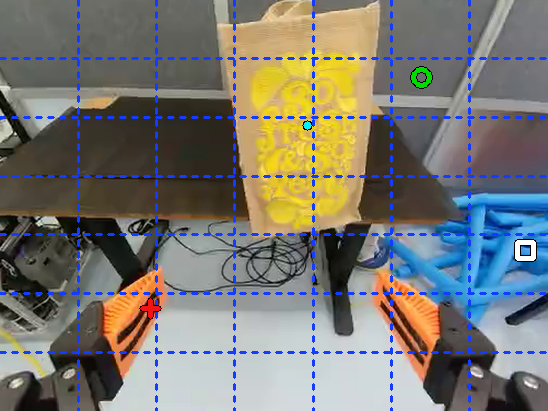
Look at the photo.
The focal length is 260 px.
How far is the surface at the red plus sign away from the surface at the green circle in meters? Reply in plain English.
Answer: That's roughly 1.214 meters.
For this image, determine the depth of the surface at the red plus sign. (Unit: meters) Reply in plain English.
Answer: Somewhere near 0.152 meters.
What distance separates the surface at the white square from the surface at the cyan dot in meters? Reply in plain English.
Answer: Somewhere around 1.331 meters.
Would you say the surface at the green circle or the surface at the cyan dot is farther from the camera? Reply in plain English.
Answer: That's the surface at the green circle.
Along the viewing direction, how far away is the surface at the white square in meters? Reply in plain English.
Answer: Roughly 1.143 meters.
